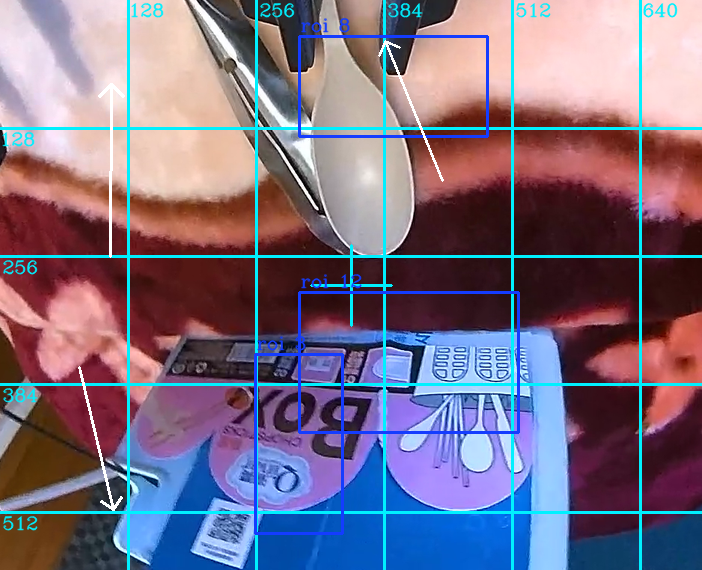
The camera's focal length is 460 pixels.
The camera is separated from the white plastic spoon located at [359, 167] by 127 mm.
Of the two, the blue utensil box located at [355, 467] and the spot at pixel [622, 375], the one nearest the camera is the blue utensil box located at [355, 467].
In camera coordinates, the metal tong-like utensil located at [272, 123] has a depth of 128 mm.
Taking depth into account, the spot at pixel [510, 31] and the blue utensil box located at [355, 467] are 142 mm apart.
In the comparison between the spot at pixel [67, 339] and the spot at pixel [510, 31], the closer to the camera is the spot at pixel [510, 31].
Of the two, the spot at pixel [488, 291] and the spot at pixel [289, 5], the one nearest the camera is the spot at pixel [289, 5].
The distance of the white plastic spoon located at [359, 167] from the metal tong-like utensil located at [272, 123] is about 29 mm.
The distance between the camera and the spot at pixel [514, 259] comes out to 151 mm.
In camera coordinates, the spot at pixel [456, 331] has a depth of 181 mm.
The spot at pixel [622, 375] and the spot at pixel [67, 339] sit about 347 mm from each other.
